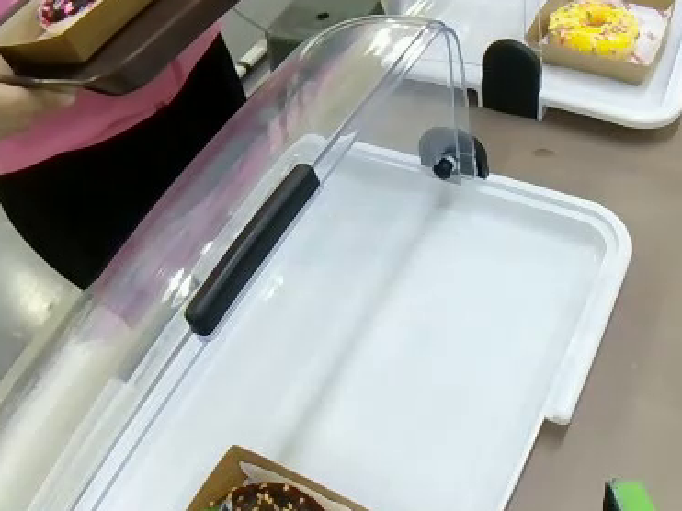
From where the camera sits, does the spot at pixel [201, 293] lie nearer than the spot at pixel [261, 287]?
yes
In this image, is the spot at pixel [563, 283] over 0.2 meters away from the camera?
yes
The spot at pixel [421, 227] vs the spot at pixel [116, 364]: is the first one farther from the camera?
yes
From the viewpoint of this shot, is the spot at pixel [425, 418] under 0.22 meters away?
no
Please tell me the depth of the spot at pixel [443, 386] as seen from the camera. Give it in meters. Digits only.
0.439
Quick check: how far is the spot at pixel [421, 227] from the spot at pixel [563, 283], in meters? Digits only.
0.122
